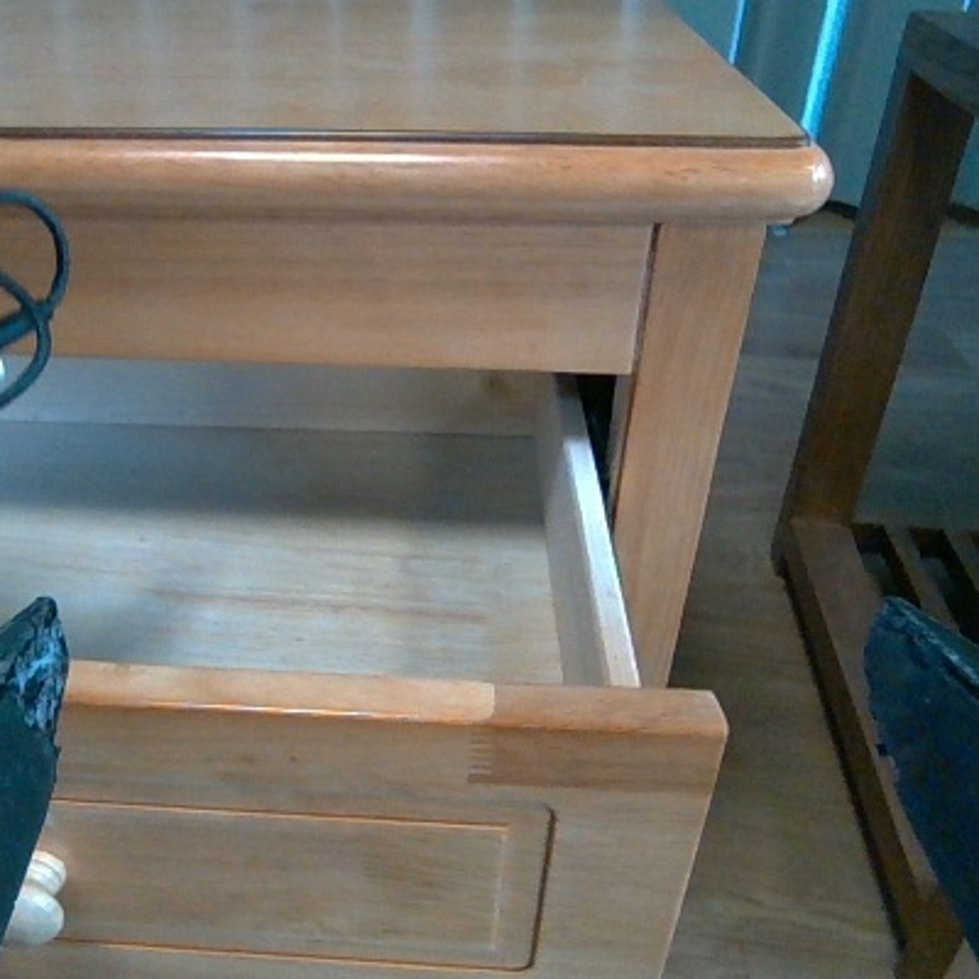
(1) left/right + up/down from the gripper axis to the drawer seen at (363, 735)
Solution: 1.0 cm to the left, then 12.2 cm down.
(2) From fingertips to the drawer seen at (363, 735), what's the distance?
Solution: 15.3 cm.
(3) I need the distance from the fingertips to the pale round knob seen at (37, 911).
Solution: 22.3 cm.
